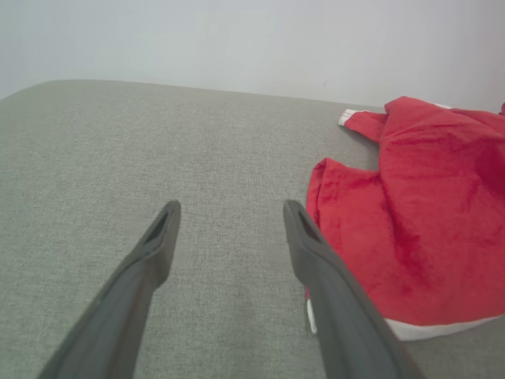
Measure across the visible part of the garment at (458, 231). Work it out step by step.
Actual span ≈ 22.4 cm
Edge pixels: (387, 103), (504, 312)
Span in the image = sqrt((504 - 387)^2 + (312 - 103)^2) = 240 px
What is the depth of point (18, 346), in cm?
14.4
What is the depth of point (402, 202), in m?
0.21
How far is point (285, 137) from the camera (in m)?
0.31
